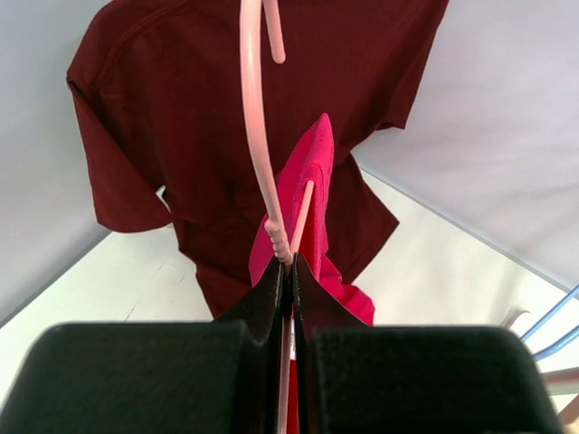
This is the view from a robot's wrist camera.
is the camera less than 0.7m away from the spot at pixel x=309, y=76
yes

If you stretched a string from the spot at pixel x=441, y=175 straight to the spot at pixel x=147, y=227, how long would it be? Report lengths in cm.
52.4cm

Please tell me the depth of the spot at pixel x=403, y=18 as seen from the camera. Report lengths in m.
0.421m

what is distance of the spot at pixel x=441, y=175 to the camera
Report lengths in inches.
26.0in

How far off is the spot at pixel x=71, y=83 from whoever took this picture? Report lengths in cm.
25.2cm

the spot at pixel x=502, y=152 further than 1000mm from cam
no

